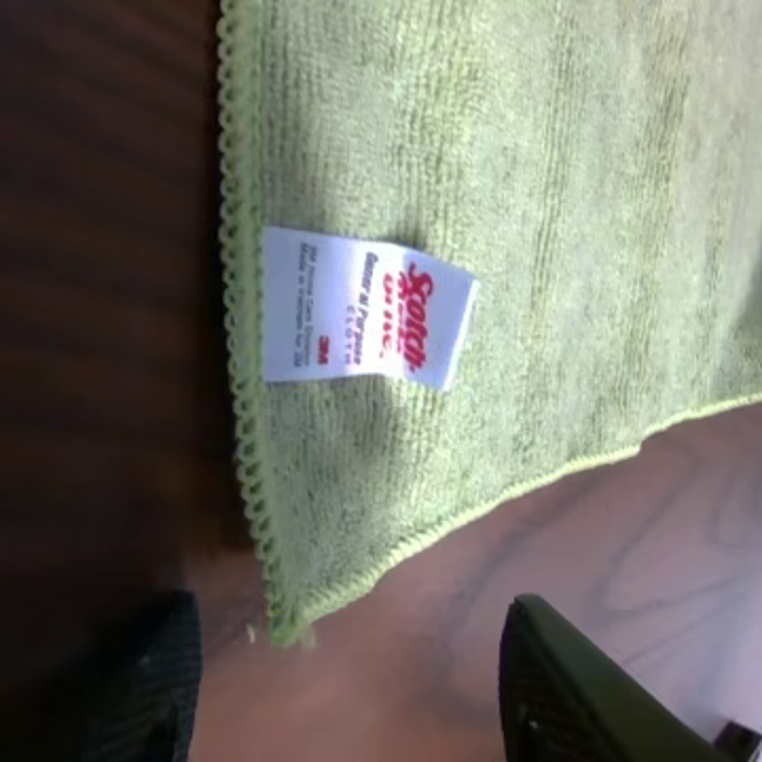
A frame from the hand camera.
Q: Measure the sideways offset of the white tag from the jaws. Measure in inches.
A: right: 0.2
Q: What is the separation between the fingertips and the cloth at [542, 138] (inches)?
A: 4.2
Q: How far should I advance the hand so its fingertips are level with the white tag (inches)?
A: 1.2
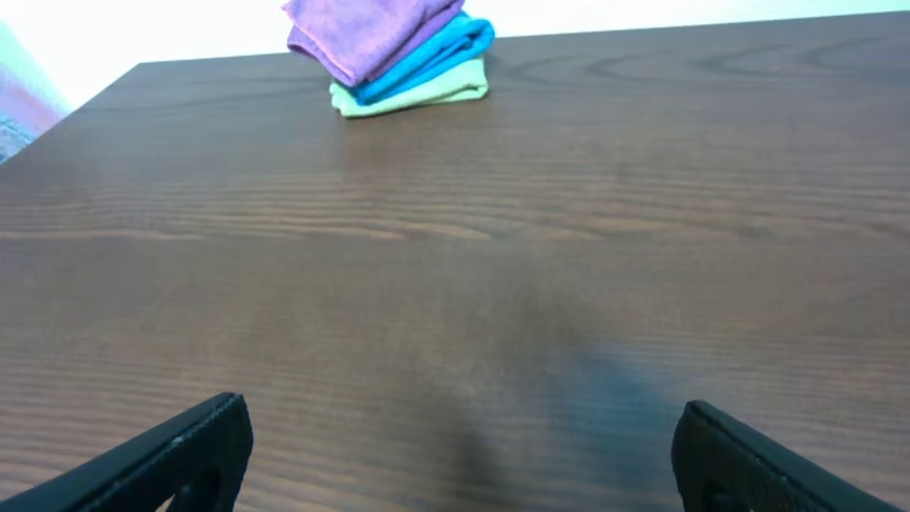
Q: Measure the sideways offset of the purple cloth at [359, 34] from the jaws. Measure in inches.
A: left: 3.6
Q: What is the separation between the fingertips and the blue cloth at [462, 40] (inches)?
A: 16.7
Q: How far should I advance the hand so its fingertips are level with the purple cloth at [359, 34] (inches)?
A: 15.6
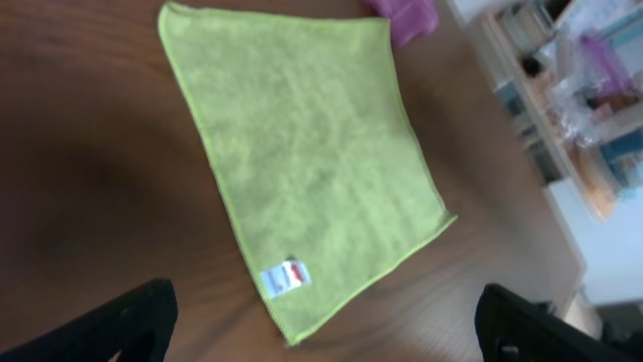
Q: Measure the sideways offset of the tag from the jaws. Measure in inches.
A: left: 1.2
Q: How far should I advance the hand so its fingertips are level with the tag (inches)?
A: 5.2
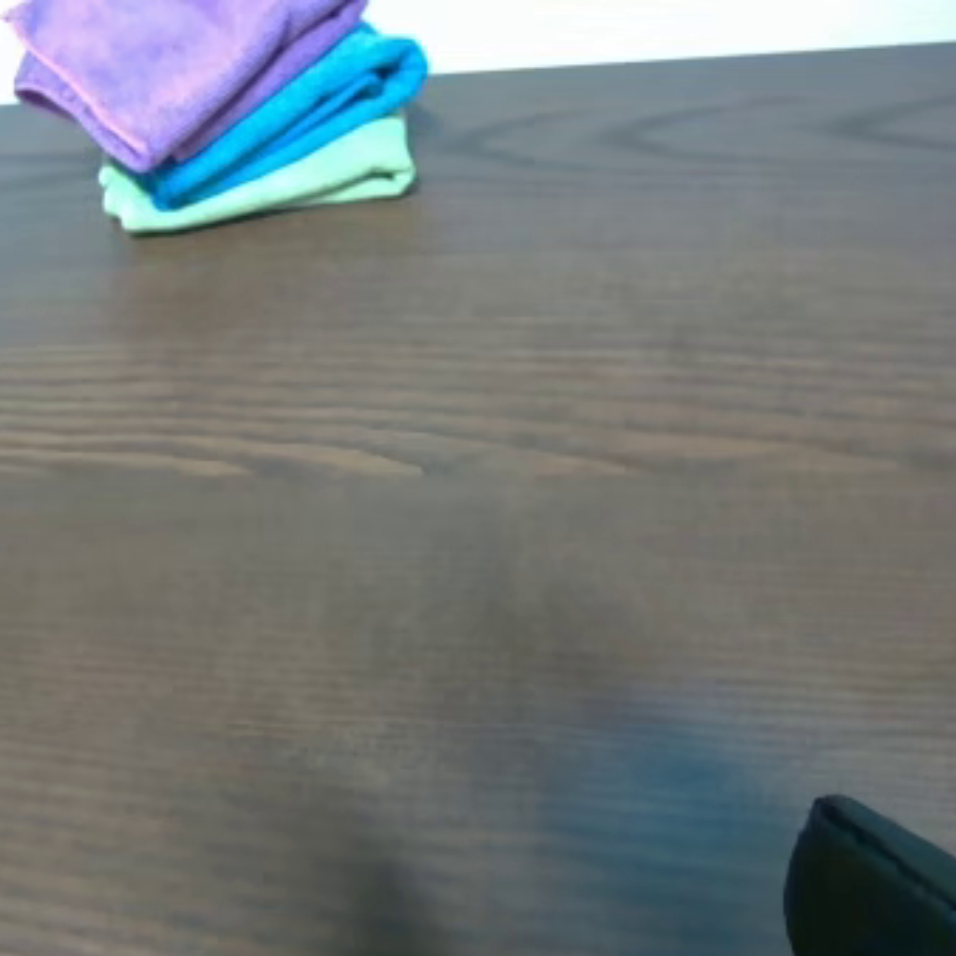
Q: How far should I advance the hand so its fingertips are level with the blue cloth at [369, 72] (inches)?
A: 16.5
